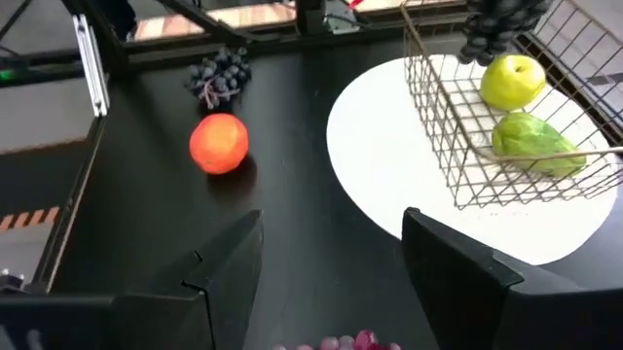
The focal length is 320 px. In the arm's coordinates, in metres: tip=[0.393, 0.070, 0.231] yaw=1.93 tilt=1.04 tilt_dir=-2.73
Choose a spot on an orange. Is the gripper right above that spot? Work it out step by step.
Orange: at (219, 136)
Where the gripper would land: (343, 349)
Offset right in the image ≈ -0.132 m
Offset up in the image ≈ 0.215 m
Image right, in the arm's axes = (cos(yaw), sin(yaw)) = (cos(1.93), sin(1.93)) = (-0.352, 0.936)
Image up, in the arm's axes = (-sin(yaw), cos(yaw)) = (-0.936, -0.352)
Move = offset right * image right + offset up * image up = -0.132 * (-0.352, 0.936) + 0.215 * (-0.936, -0.352) = (-0.155, -0.199) m
Target = tip + move = (0.393, 0.070) + (-0.155, -0.199) = (0.238, -0.129) m
Length of the move = sqrt((-0.155)^2 + (-0.199)^2) = 0.252 m
Lined up (within 0.02 m)? 0.252 >= 0.02, so no
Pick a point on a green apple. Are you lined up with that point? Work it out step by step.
Green apple: at (513, 82)
Where the gripper would land: (343, 349)
Offset right in the image ≈ 0.241 m
Offset up in the image ≈ 0.292 m
Image right, in the arm's axes = (cos(yaw), sin(yaw)) = (cos(1.93), sin(1.93)) = (-0.352, 0.936)
Image up, in the arm's axes = (-sin(yaw), cos(yaw)) = (-0.936, -0.352)
Move = offset right * image right + offset up * image up = 0.241 * (-0.352, 0.936) + 0.292 * (-0.936, -0.352) = (-0.358, 0.123) m
Target = tip + move = (0.393, 0.070) + (-0.358, 0.123) = (0.035, 0.193) m
Length of the move = sqrt((-0.358)^2 + 0.123^2) = 0.379 m
Lined up (within 0.02 m)? 0.379 >= 0.02, so no
